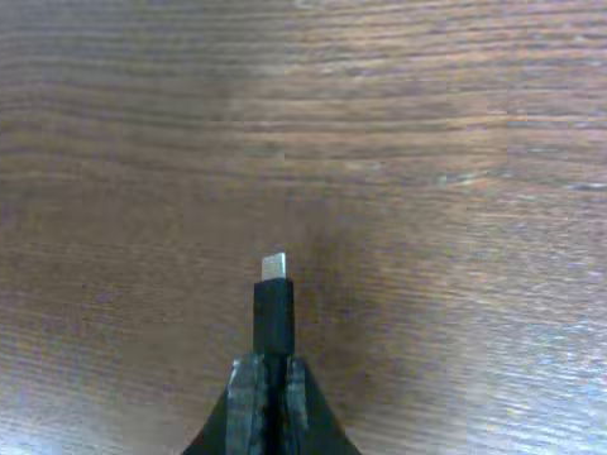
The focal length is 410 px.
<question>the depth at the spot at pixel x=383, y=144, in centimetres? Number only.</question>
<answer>12.1</answer>
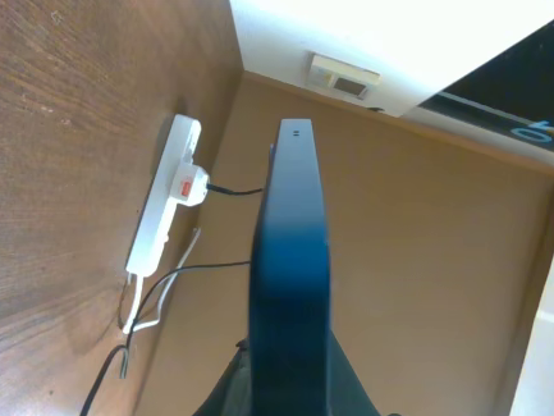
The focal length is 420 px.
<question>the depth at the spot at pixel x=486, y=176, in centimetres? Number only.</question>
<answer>90.3</answer>
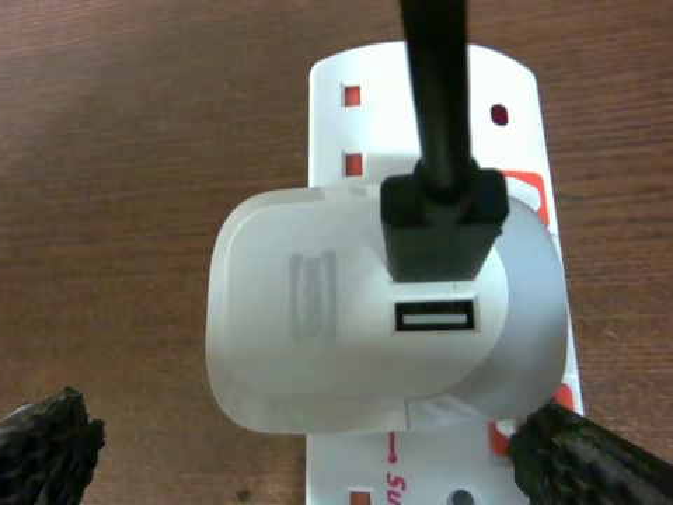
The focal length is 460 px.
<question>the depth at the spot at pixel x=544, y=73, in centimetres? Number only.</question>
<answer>16.0</answer>
